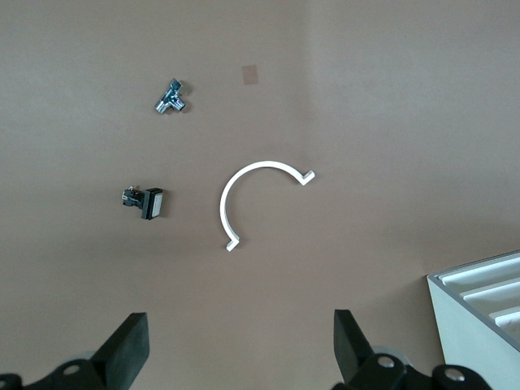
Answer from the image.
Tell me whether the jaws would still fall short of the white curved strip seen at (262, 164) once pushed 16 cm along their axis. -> yes
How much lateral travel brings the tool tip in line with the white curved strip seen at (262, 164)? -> right by 1.0 cm
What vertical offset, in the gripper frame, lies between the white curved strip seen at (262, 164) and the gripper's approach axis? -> up by 8.7 cm
